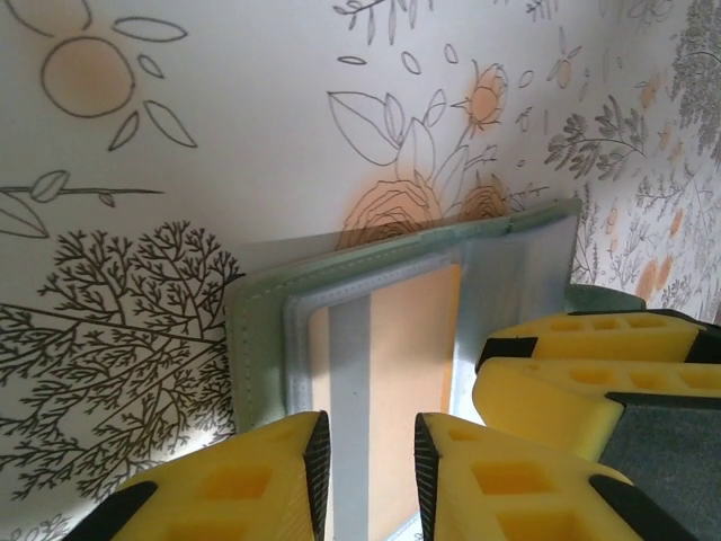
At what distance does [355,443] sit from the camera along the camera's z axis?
0.376 ft

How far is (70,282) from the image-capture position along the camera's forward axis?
72 millimetres

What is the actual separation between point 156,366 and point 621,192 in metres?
0.231

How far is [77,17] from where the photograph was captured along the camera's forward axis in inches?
2.51

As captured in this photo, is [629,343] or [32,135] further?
[629,343]

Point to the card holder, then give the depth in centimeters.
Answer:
(259, 327), 9.1 centimeters

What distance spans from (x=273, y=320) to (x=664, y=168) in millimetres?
272

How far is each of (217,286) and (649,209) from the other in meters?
0.271

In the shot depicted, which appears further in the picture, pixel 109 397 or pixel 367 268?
pixel 367 268

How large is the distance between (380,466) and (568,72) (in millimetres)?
150

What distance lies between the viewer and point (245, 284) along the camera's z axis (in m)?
0.091

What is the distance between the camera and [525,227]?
0.502ft

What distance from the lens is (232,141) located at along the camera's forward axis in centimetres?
8.4

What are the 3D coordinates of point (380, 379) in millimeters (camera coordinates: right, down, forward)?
(4, 28, 116)

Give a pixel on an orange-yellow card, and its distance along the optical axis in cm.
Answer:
[411, 361], 12.3 cm

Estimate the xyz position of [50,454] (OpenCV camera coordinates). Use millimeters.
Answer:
(-56, 33, 77)

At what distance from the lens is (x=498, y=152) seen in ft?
0.470

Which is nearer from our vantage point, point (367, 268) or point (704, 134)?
point (367, 268)

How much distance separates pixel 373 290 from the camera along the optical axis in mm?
106
